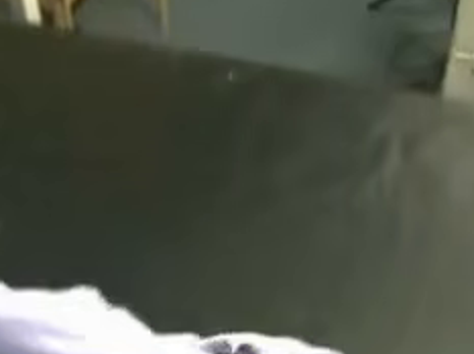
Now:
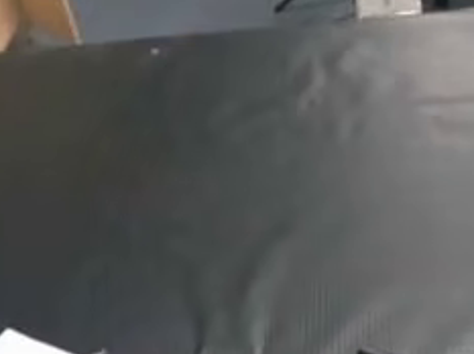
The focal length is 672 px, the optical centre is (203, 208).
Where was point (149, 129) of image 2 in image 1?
[203, 168]
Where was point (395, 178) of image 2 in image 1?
[444, 308]
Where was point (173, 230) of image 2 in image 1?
[199, 300]
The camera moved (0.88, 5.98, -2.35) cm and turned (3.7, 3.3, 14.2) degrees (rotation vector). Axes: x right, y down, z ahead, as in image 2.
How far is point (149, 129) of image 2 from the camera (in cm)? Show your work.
Same point in image 1: (203, 168)
Lens distortion: small
Without the rotation = (203, 168) rotated by (-3.7, -3.3, -14.2) degrees = (160, 217)
Shift in y = 217 − 129 = 88 px
Pixels from centre = 217 − 208 = 9 px
Depth = (focal length × move down − pixels from centre × move ahead) / shift = (672 × 5.98 − 9 × (-2.35)) / 88 = (4018.56 − (-21.15)) / 88 = 4039.71 / 88 = 45.9 cm
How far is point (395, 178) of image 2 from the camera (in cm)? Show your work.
Same point in image 1: (444, 308)
Lens distortion: small
Without the rotation = (444, 308) rotated by (-3.7, -3.3, -14.2) degrees = (426, 293)
Shift in y = 293 − 178 = 115 px
Pixels from centre = 293 − 208 = 85 px
Depth = (focal length × move down − pixels from centre × move ahead) / shift = (672 × 5.98 − 85 × (-2.35)) / 115 = (4018.56 − (-199.75)) / 115 = 4218.31 / 115 = 36.7 cm
